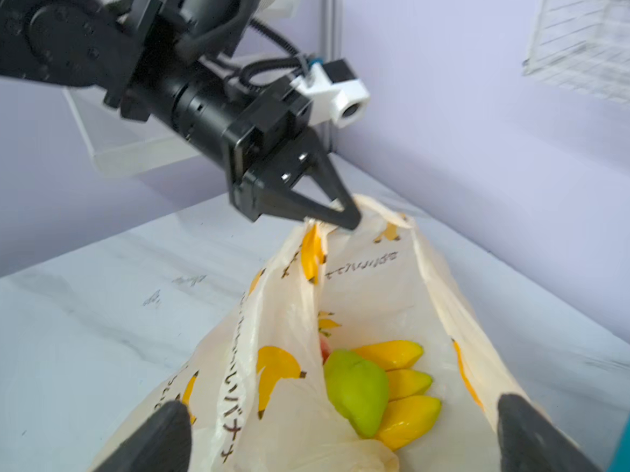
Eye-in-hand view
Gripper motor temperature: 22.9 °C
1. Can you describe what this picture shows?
A black robot arm's gripper is at the edge of an open, pale plastic bag with toy-like fruit inside, on a white marbled surface.
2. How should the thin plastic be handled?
Grip the rim, pull gently.
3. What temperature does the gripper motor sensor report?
The gripper motor temperature is 22.9 °C.
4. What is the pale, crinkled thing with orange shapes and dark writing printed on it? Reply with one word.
Bag
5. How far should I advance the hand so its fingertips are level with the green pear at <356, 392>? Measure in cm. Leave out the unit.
15.6
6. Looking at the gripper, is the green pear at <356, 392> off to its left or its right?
right
